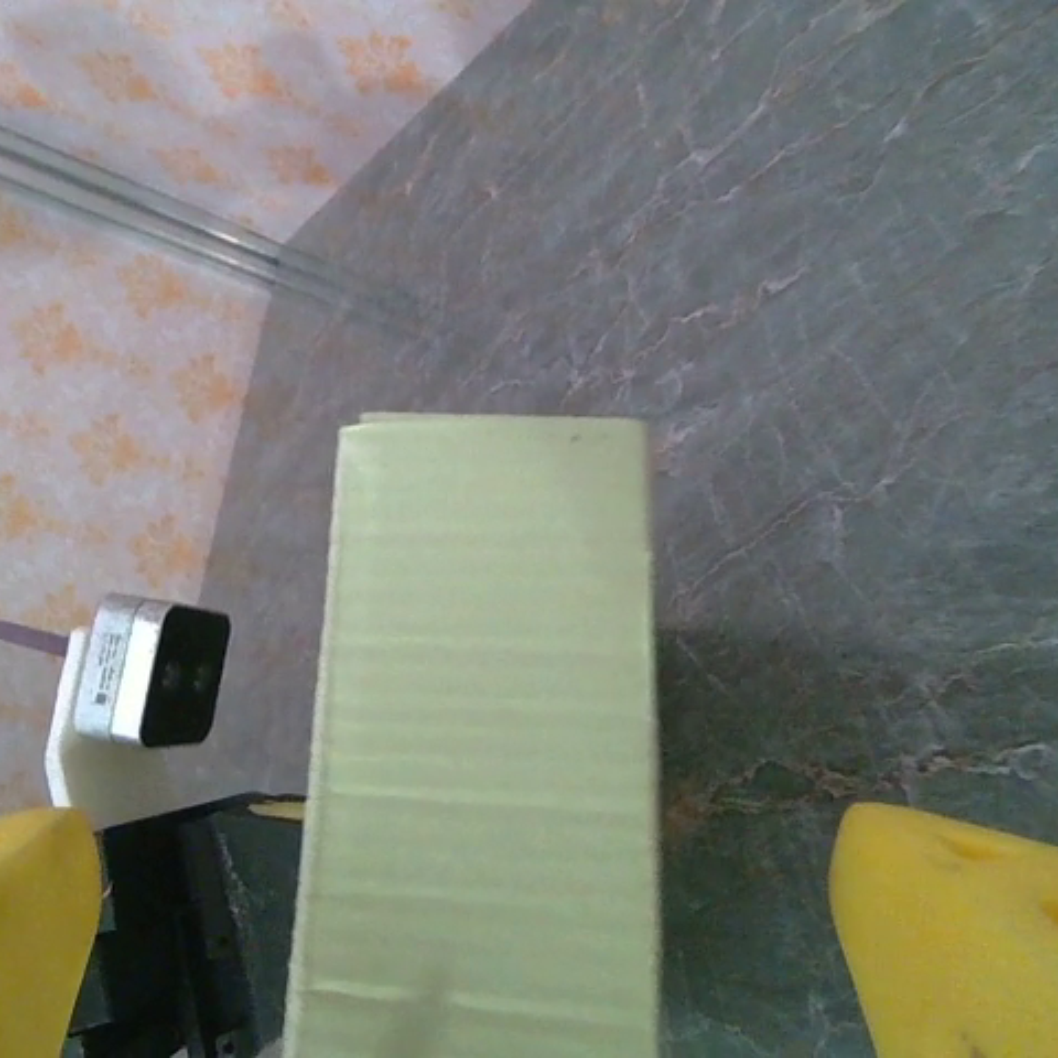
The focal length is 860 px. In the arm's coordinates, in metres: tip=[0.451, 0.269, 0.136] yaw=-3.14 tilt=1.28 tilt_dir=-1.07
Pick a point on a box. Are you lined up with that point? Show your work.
Box: pixel (486, 752)
Where the gripper would land if lowered vertically: (524, 853)
Offset right in the image ≈ 0.000 m
Offset up in the image ≈ 0.010 m
Image right, in the arm's axes = (cos(yaw), sin(yaw)) = (cos(-3.14), sin(-3.14)) = (-1.000, -0.002)
Image up, in the arm's axes = (-sin(yaw), cos(yaw)) = (0.002, -1.000)
Move = offset right * image right + offset up * image up = 0.000 * (-1.000, -0.002) + 0.010 * (0.002, -1.000) = (0.000, -0.010) m
Target = tip + move = (0.451, 0.269) + (0.000, -0.010) = (0.451, 0.259) m
Distance to move = sqrt(0.000^2 + (-0.010)^2) = 0.010 m
Lined up (within 0.02 m)? 0.010 < 0.02, so yes
